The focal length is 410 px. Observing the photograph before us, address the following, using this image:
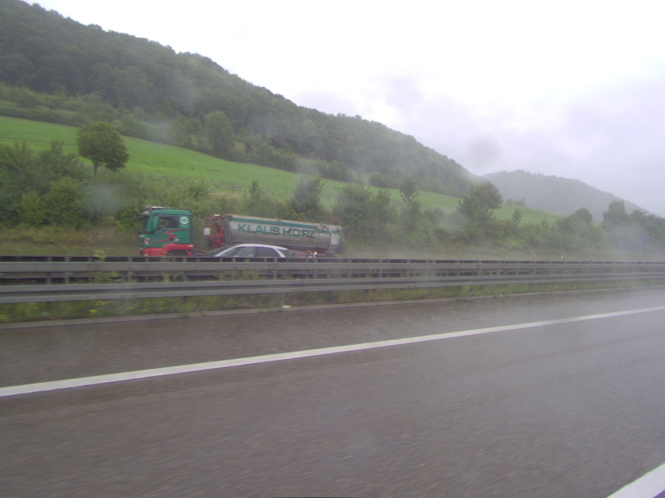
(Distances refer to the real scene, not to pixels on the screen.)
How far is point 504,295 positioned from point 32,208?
29.7 meters

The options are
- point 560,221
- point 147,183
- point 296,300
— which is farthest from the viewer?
point 560,221

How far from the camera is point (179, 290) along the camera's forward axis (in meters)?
9.00

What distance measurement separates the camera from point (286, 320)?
34.9ft

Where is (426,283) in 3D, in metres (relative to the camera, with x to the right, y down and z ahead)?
(3.05, 1.09, 13.35)

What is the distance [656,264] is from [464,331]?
91.3ft

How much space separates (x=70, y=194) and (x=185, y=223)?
14483 millimetres

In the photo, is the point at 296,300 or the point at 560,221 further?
the point at 560,221

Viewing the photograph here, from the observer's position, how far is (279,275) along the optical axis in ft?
39.3

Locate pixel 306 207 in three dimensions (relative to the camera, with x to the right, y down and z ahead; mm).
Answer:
(-2560, -3924, 39936)

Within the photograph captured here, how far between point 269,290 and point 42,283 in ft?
16.2

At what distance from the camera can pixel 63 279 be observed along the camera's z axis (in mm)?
8329

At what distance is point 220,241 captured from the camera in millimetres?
21248

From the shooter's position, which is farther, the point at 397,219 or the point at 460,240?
the point at 460,240

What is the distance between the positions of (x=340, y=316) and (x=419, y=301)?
2870 mm

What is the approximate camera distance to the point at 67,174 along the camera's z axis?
96.0 ft

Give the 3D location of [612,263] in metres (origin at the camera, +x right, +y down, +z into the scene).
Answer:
(13.70, 0.68, 20.53)

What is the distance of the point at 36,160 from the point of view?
1174 inches

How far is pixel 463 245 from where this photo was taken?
4985 centimetres

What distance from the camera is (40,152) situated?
2981 centimetres

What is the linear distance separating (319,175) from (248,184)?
1195 cm

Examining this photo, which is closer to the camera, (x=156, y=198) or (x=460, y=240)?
(x=156, y=198)

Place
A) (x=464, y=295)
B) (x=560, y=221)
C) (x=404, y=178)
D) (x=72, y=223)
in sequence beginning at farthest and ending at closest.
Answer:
1. (x=560, y=221)
2. (x=404, y=178)
3. (x=72, y=223)
4. (x=464, y=295)
